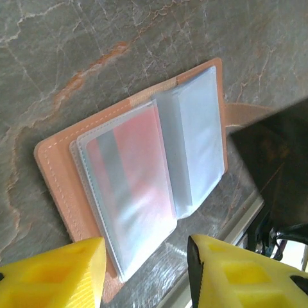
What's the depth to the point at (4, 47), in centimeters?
9.1
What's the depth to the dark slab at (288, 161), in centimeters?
16.1
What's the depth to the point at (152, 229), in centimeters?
16.1
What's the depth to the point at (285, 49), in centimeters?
33.4
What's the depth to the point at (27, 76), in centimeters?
9.8
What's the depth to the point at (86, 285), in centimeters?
6.7
